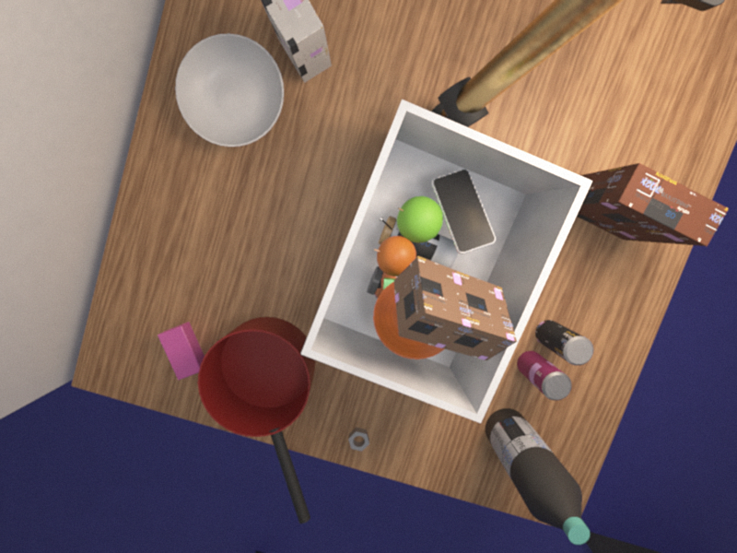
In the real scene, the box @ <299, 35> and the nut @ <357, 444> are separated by 75.8 centimeters, point to point.
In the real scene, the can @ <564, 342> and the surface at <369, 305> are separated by 36.3 centimeters, point to point.
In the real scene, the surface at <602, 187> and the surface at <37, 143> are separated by 87.7 centimeters, point to point.
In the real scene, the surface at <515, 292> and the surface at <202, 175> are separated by 61.8 centimeters, point to point.
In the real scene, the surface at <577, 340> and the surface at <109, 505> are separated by 170.4 centimeters, point to point.
